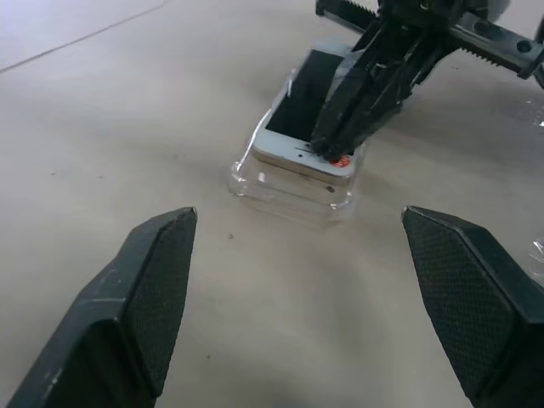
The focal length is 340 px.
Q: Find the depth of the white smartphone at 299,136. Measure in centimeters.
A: 18.0 cm
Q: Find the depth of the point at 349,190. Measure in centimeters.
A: 15.6 cm
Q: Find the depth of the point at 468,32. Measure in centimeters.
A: 14.2 cm
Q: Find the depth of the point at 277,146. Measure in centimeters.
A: 17.3 cm
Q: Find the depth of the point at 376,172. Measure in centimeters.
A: 16.5 cm
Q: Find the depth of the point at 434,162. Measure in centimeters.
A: 17.5 cm
